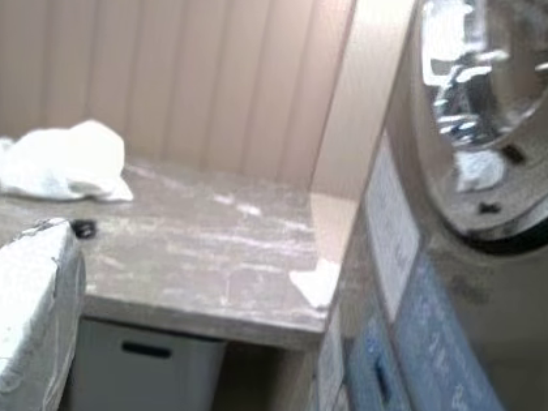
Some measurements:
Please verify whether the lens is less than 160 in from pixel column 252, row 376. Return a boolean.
True

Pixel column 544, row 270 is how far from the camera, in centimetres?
Roughly 50.9 cm.

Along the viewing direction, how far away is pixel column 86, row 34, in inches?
Roughly 60.8 in from the viewpoint.

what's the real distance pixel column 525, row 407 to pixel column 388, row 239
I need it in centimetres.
Somewhere around 36.0 cm.

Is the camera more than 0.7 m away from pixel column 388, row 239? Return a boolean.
True

